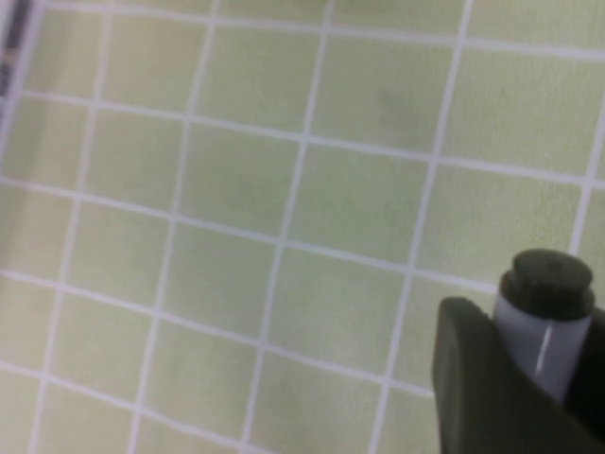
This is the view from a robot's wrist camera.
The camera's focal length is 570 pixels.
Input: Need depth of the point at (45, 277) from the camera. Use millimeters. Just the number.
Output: 254
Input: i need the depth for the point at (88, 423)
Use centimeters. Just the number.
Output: 24.4
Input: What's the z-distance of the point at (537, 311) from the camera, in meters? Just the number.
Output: 0.098
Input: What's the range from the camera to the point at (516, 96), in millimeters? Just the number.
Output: 190
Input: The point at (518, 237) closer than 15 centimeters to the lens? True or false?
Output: false
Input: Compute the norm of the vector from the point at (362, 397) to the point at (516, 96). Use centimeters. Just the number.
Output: 11.6
